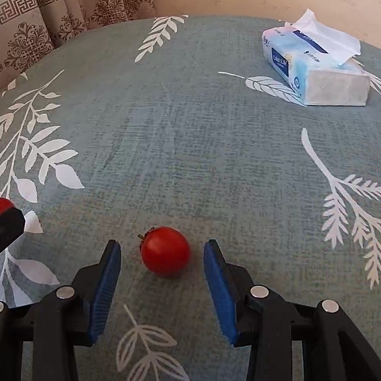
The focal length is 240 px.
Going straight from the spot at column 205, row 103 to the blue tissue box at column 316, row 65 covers 4.7 inches.
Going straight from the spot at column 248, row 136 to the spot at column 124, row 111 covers 4.9 inches.
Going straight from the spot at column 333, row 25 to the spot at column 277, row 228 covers 40.5 inches.
